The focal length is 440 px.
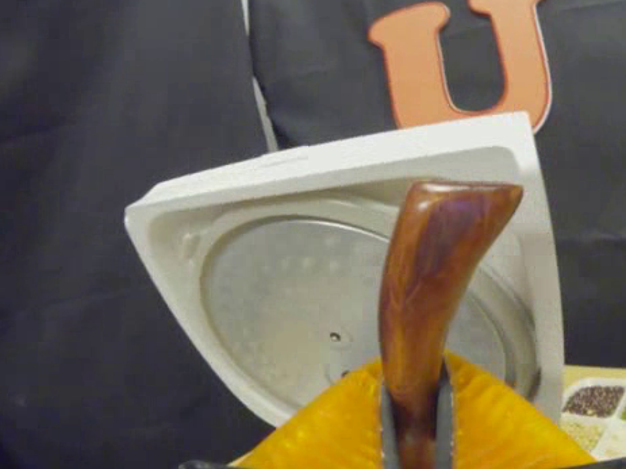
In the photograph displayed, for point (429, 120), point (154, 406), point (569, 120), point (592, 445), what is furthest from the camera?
point (154, 406)

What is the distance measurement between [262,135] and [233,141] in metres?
0.063

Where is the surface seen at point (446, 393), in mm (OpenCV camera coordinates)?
(34, 51, 109)

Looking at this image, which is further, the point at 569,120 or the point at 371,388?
the point at 569,120

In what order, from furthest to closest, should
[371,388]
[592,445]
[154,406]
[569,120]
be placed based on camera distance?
1. [154,406]
2. [569,120]
3. [592,445]
4. [371,388]

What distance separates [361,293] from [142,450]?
0.808m

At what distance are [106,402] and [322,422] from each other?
78.0 cm

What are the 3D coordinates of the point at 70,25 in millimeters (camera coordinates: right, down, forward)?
(-474, -398, 611)

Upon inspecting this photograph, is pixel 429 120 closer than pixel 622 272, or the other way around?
pixel 622 272

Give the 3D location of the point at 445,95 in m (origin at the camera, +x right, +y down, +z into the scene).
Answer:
(0.197, -0.240, 0.606)

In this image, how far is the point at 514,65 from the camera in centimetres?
52.2

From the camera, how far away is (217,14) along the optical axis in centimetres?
73.6

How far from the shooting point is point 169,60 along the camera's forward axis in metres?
0.708

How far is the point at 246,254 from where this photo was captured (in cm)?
20.0

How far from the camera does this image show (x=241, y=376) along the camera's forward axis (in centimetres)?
24.1

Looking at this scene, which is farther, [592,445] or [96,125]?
[96,125]

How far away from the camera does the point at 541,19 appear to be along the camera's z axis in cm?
47.0

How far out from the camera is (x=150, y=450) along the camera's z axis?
0.728 metres

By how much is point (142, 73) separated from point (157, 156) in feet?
0.564

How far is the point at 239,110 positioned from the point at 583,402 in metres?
0.776

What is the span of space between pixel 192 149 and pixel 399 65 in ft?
1.295

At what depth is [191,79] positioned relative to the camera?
731 millimetres

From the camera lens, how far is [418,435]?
0.360 feet
